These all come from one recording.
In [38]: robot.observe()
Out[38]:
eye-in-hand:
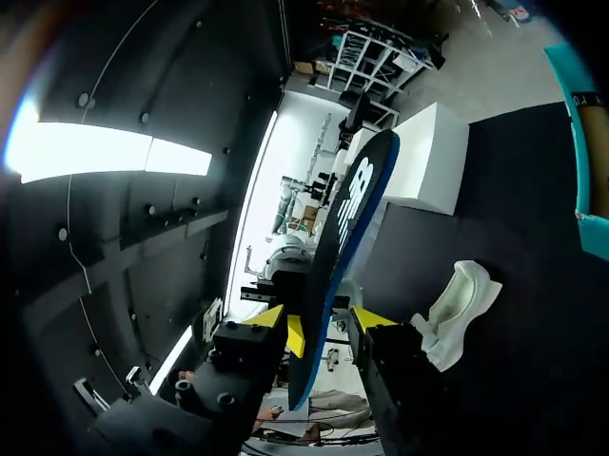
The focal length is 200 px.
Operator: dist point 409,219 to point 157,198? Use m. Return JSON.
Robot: {"answer_m": 3.26}
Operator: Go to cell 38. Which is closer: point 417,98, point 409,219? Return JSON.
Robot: {"answer": "point 409,219"}
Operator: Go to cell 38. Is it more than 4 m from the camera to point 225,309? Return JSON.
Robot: {"answer": true}
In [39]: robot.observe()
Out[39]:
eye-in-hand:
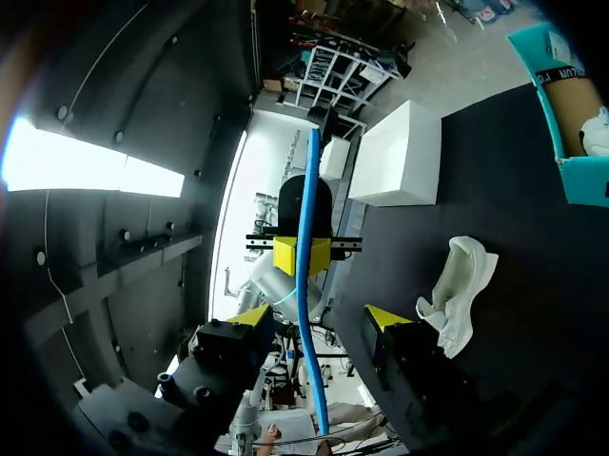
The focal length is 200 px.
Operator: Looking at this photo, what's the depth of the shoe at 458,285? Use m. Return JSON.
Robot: {"answer_m": 0.33}
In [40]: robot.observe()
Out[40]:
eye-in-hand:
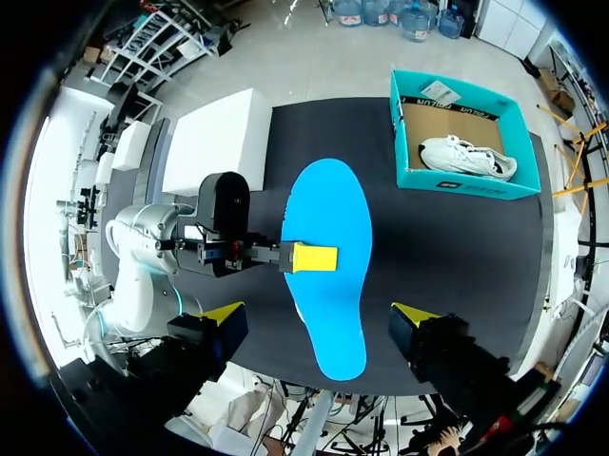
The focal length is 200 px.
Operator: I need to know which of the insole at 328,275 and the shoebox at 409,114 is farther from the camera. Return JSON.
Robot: {"answer": "shoebox"}
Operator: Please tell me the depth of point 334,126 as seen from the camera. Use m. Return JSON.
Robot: {"answer_m": 0.54}
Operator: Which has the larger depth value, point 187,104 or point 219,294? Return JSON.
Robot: {"answer": "point 187,104"}
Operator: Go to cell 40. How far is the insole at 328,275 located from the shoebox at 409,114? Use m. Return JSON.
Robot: {"answer_m": 0.56}
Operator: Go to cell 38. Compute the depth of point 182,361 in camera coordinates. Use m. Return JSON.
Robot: {"answer_m": 3.06}
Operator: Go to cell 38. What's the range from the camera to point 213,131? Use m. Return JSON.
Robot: {"answer_m": 3.26}
